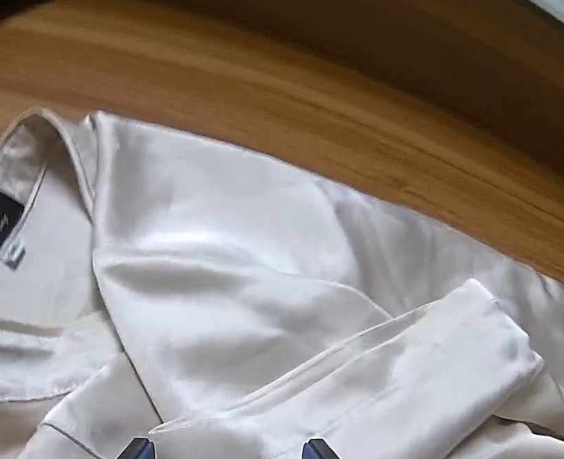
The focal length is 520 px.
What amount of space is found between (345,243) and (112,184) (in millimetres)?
106

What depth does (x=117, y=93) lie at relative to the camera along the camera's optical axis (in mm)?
282

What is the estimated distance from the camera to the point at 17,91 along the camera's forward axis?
0.845 feet

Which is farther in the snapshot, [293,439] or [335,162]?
[335,162]

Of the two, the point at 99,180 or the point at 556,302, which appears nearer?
the point at 99,180

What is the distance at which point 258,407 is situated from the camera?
16.8cm

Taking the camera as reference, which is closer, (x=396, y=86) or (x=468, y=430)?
(x=468, y=430)

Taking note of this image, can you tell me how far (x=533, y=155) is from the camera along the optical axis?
44.2 centimetres

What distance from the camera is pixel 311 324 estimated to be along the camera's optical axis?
0.663 ft

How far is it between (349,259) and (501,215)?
0.541ft

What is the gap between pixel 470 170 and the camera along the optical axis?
36.3cm

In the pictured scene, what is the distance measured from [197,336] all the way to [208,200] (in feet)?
0.24

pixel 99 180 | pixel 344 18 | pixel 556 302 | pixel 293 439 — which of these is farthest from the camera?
pixel 344 18

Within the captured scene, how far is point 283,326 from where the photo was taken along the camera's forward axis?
0.645ft

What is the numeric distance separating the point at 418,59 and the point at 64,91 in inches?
10.80

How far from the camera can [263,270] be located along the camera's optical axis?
0.688 feet

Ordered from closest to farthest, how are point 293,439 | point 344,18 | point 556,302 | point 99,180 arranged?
point 293,439, point 99,180, point 556,302, point 344,18

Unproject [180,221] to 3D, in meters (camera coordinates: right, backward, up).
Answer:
(-0.043, -0.219, 0.004)

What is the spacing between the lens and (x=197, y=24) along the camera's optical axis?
0.37 metres

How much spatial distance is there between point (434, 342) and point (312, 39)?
283 mm

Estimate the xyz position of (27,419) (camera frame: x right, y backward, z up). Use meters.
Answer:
(-0.079, -0.139, -0.057)

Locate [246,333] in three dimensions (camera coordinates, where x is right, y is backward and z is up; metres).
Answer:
(-0.013, -0.188, -0.038)

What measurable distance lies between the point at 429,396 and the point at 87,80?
0.809 feet
